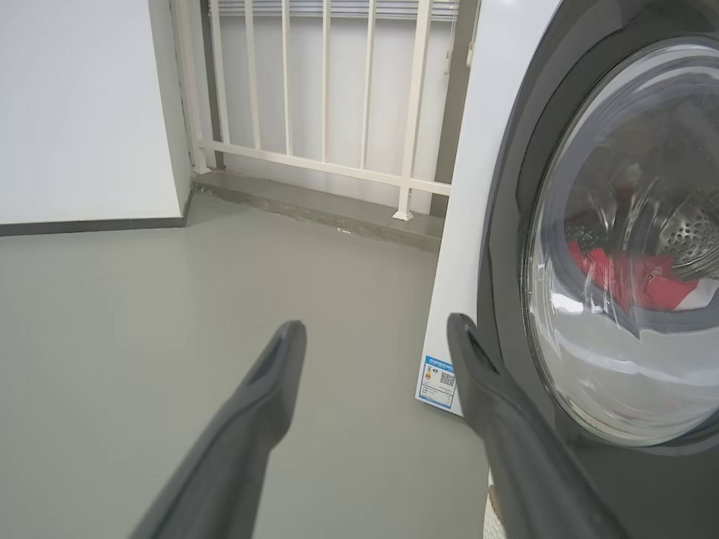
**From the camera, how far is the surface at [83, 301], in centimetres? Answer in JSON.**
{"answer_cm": 88.8}

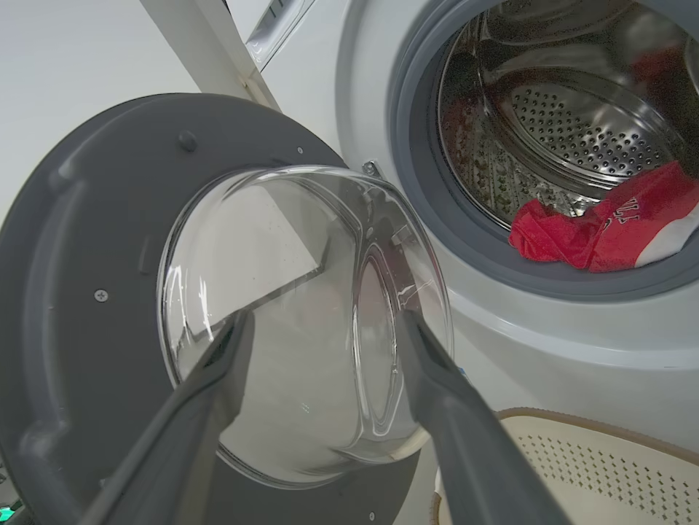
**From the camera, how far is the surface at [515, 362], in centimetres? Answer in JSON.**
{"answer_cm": 49.8}

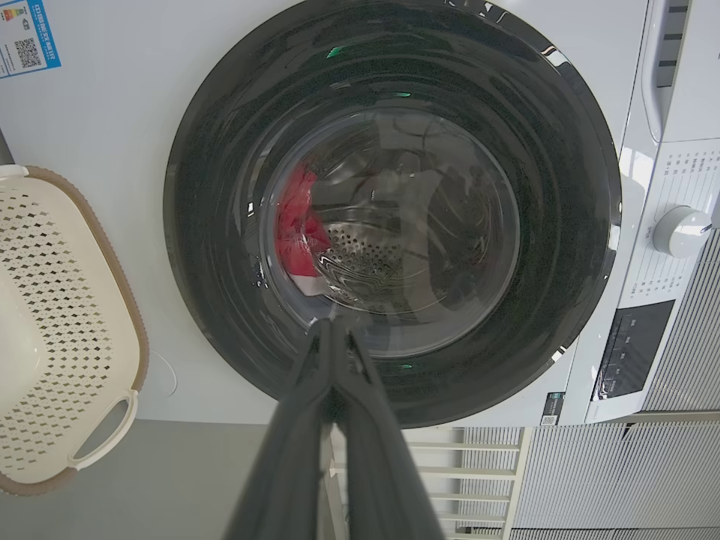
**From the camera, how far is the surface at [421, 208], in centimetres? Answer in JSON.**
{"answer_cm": 42.2}

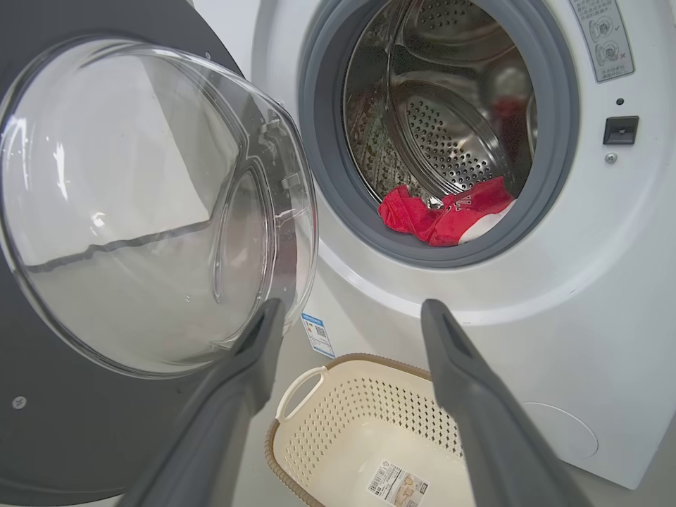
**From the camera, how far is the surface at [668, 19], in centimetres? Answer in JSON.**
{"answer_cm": 18.8}

